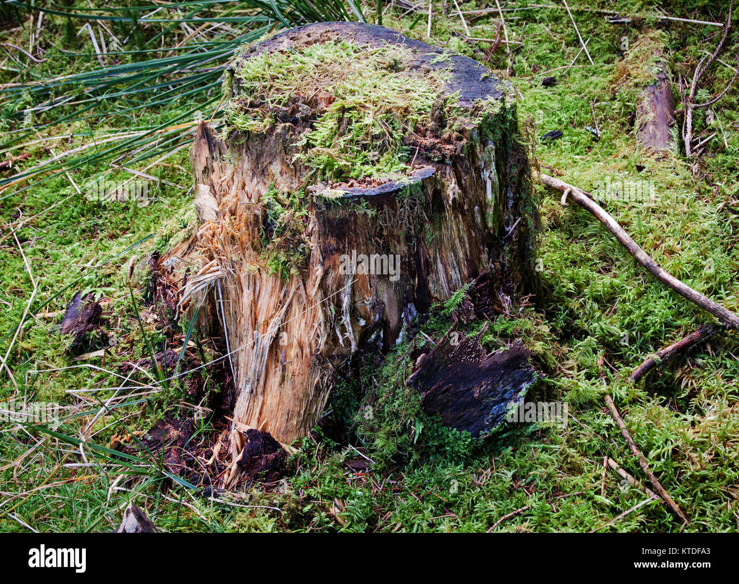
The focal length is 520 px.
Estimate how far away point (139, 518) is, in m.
1.85
